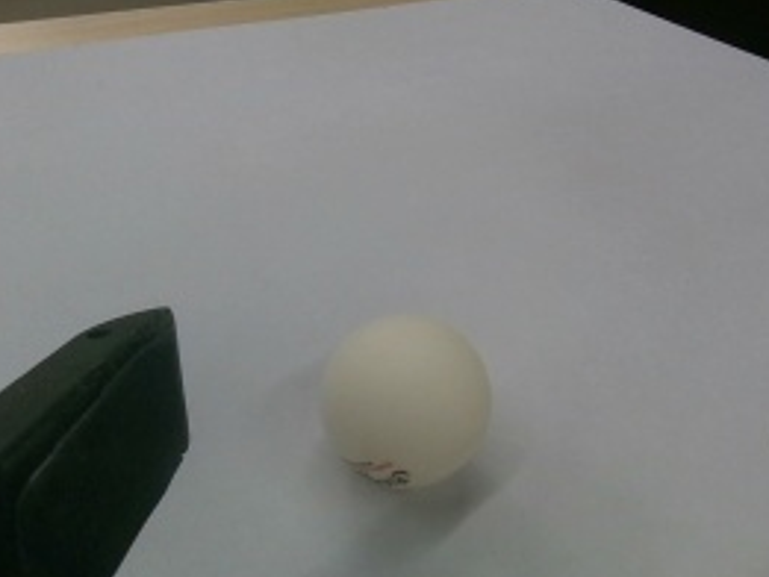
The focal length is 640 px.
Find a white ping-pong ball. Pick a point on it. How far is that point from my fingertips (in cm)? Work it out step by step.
Where the fingertips would meet: pixel (473, 334), depth: about 11.4 cm
White ping-pong ball: pixel (408, 398), depth: about 13.6 cm
Forward = object depth - fingertip depth = 13.6 - 11.4 = 2.2 cm
Right of the fingertips: about -1.2 cm
Down from the fingertips: about 1.5 cm
Straight-line distance = sqrt(forward^2 + right^2 + down^2) = sqrt(2.2^2 + (-1.2)^2 + 1.5^2) = 2.9 cm
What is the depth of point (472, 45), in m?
0.40
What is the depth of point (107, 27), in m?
0.40
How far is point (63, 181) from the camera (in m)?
0.23
